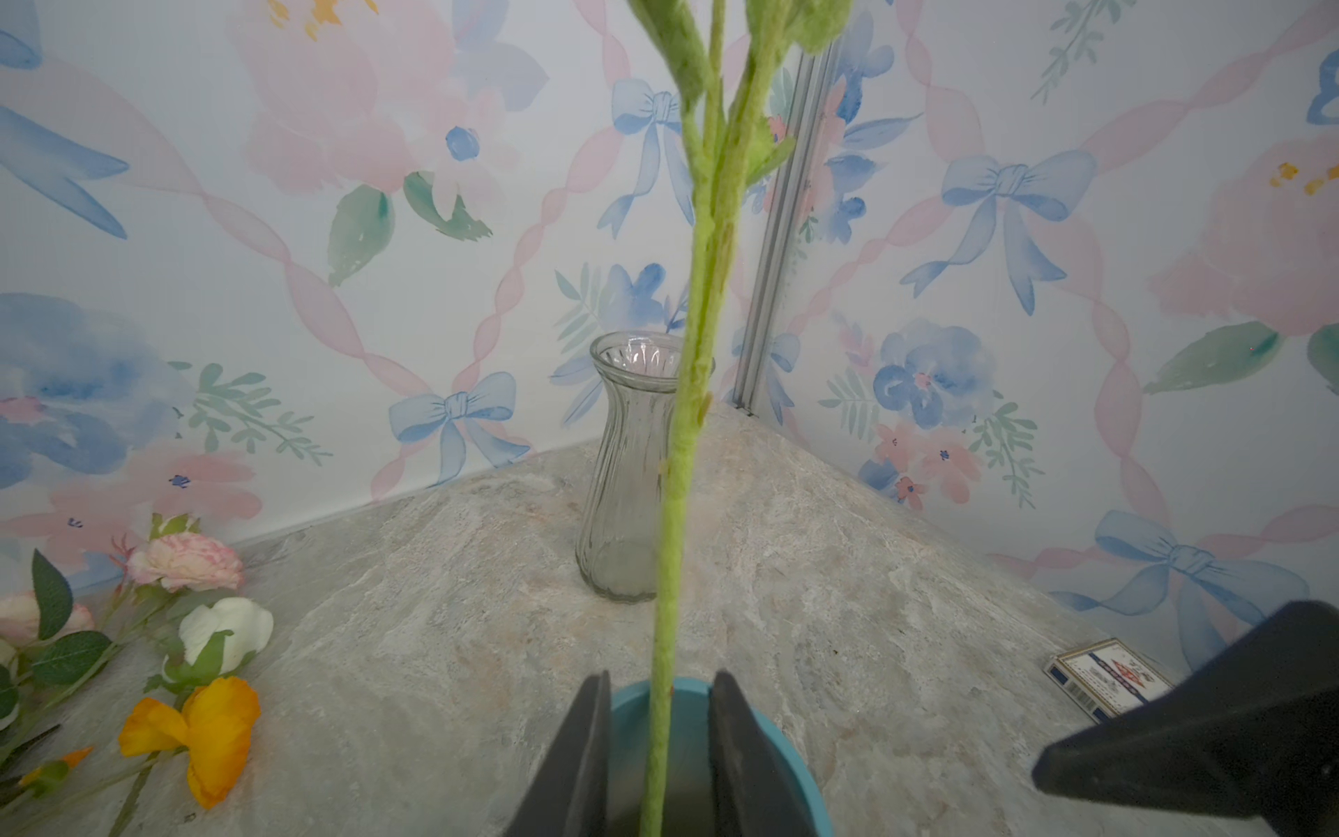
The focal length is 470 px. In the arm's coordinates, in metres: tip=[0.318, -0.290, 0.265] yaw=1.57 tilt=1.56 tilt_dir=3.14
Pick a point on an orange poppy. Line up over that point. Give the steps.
Orange poppy: pixel (211, 725)
Spot straight below the gripper: (648, 740)
Offset right in the picture ~ -0.243 m
Offset up in the picture ~ 0.117 m
Picture right, in the arm's axes = (cos(yaw), sin(yaw)) = (cos(1.57), sin(1.57)) = (0.001, 1.000)
Picture up, in the arm's axes = (-sin(yaw), cos(yaw)) = (-1.000, 0.001)
Move = offset right * picture right + offset up * picture up = -0.243 * (0.001, 1.000) + 0.117 * (-1.000, 0.001) = (-0.117, -0.243) m
Goal = tip + move = (0.318, -0.290) + (-0.117, -0.243) = (0.201, -0.533) m
Length of the move = sqrt((-0.117)**2 + (-0.243)**2) = 0.270 m
Lined up before moving (within 0.02 m)? 0.270 >= 0.02, so no
